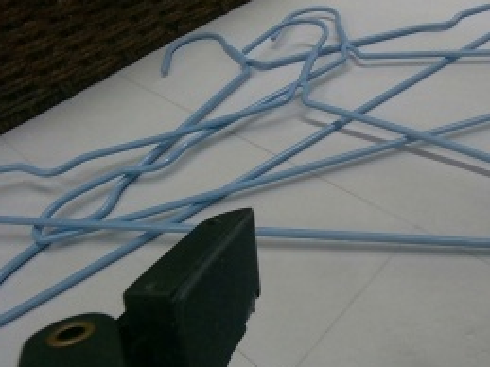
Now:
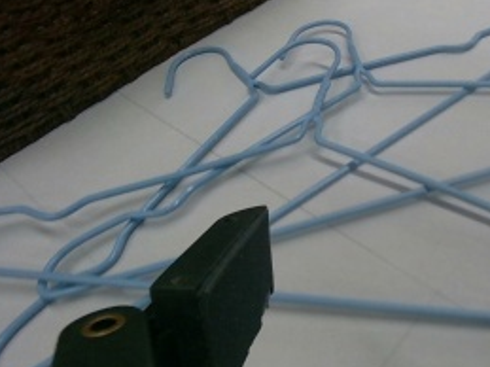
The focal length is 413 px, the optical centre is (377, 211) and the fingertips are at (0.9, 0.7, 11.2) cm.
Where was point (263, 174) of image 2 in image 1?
[253, 135]
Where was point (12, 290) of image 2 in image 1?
[7, 240]
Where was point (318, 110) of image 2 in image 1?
[305, 77]
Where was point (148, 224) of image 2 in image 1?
[142, 179]
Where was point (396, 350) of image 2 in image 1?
[375, 277]
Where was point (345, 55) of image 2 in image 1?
[333, 36]
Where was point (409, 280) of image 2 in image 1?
[389, 217]
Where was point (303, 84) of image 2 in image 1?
[294, 60]
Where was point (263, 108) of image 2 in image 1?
[255, 81]
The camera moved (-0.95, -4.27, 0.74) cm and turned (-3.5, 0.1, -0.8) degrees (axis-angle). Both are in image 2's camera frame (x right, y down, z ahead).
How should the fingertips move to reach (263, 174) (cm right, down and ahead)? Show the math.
In image 1: (253, 135)
Lens distortion: small
Without the rotation = (253, 135) rotated by (3.5, -0.1, 0.8) degrees = (252, 107)
Parallax in y = 107 - 174 = -67 px
Pixels from centre = 107 - 211 = -104 px
Depth = (focal length * move down - pixels from centre * move ahead) / parallax = (413 * (-4.27) - (-104) * 0.74) / (-67) = (-1763.51 - (-76.96)) / (-67) = -1686.55 / (-67) = 25.2 cm
Right of the camera = (x - centre x) * depth / focal length = (263 - 377) * 25.2 / 413 = -7.0 cm
Down from the camera = (y - centre y) * depth / focal length = (174 - 211) * 25.2 / 413 = -2.3 cm
Offset = (right, down, depth) - fingertips = (-7.0, -2.3, 25.2) - (0.9, 0.7, 11.2) = (-7.9, -3.0, 14.0) cm
Would the fingertips close on that exact spot? no
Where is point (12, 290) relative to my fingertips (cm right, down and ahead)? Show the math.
In image 1: (7, 240)
Lens distortion: small
Without the rotation = (7, 240) rotated by (3.5, -0.1, 0.8) degrees = (6, 210)
Parallax in y = 210 - 290 = -80 px
Pixels from centre = 210 - 211 = -1 px
Depth = (focal length * move down - pixels from centre * move ahead) / parallax = (413 * (-4.27) - (-1) * 0.74) / (-80) = (-1763.51 - (-0.74)) / (-80) = -1762.77 / (-80) = 22.0 cm
Right of the camera ≈ -19.7 cm
Down from the camera ≈ 4.3 cm
Offset = (right, down, depth) - fingertips = (-19.7, 4.3, 22.0) - (0.9, 0.7, 11.2) = (-20.6, 3.6, 10.8) cm
Would the fingertips close on that exact spot? no
